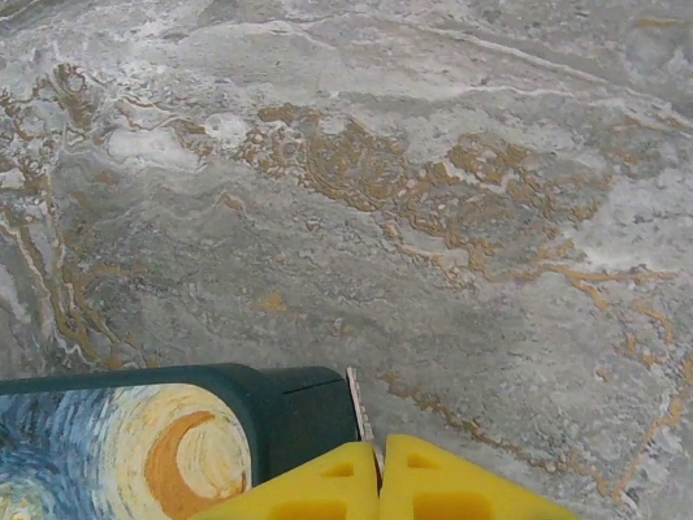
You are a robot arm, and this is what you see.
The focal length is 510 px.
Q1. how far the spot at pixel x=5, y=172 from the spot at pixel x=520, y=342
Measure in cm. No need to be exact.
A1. approximately 20 cm

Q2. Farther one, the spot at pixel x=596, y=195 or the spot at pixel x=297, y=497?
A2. the spot at pixel x=596, y=195

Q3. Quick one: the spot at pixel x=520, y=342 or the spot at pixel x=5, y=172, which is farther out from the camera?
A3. the spot at pixel x=5, y=172

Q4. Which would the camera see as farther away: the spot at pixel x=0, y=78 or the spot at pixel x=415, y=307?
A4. the spot at pixel x=0, y=78

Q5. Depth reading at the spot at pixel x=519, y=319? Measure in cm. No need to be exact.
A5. approximately 15 cm

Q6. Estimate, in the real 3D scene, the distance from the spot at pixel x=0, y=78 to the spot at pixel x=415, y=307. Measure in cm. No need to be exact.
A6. approximately 19 cm

